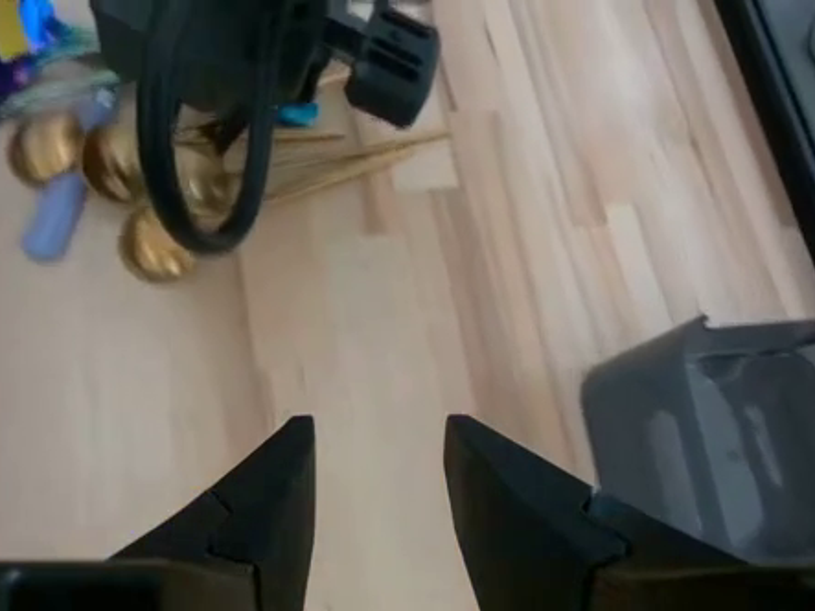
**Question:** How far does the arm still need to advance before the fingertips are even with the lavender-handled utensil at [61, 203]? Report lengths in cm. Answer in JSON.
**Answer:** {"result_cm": 19.5}

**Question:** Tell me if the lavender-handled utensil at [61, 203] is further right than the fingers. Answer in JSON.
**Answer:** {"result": false}

